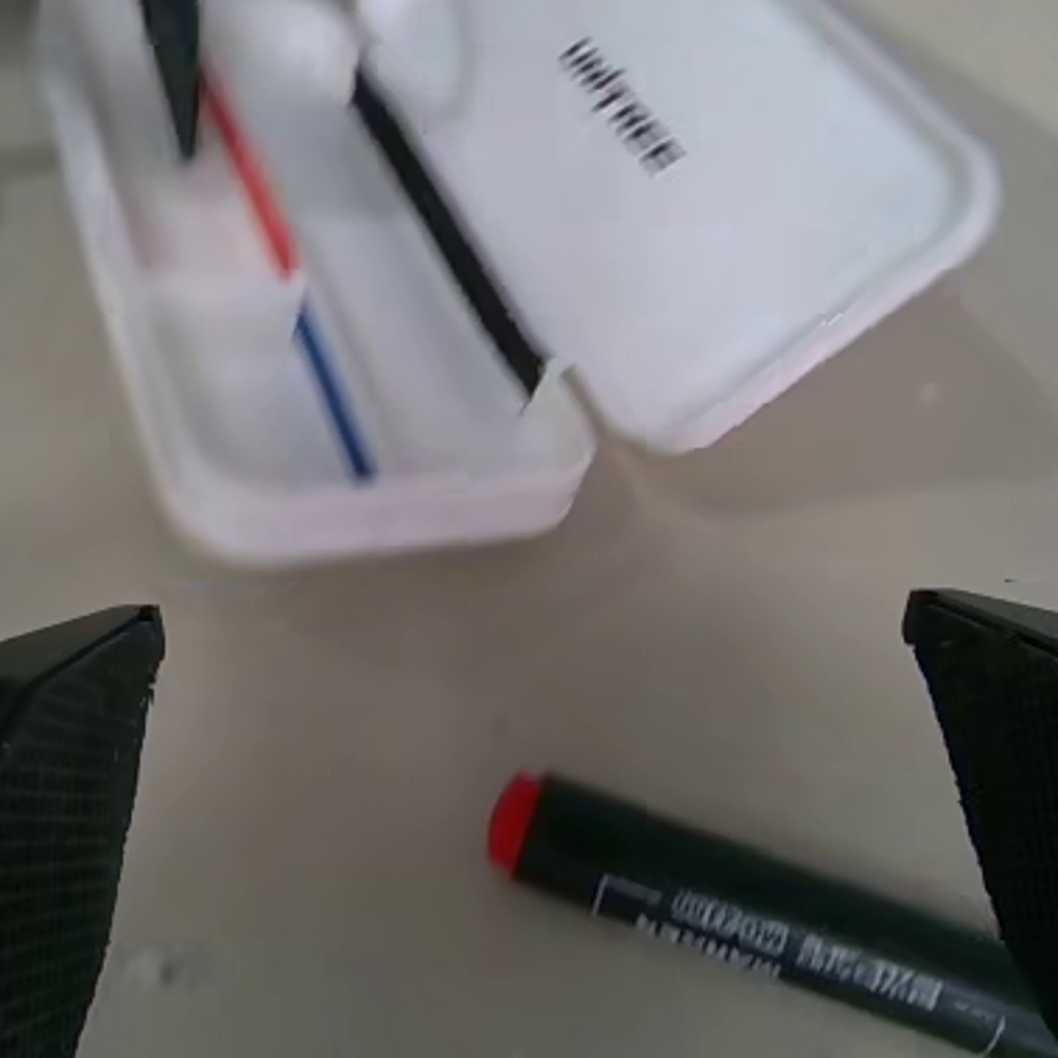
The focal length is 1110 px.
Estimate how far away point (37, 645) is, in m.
0.08
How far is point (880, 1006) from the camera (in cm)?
18.5
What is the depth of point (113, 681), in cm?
8.9
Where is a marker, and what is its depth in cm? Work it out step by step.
Position in the image: (776, 930)
Edges: (773, 975), (812, 870)
Apparent size = sqrt((812 - 773)^2 + (975 - 870)^2) = 112 px
True size ≈ 1.9 cm
Depth = focal length * true size / apparent size = 1110 * 1.9 / 112 = 18.8 cm
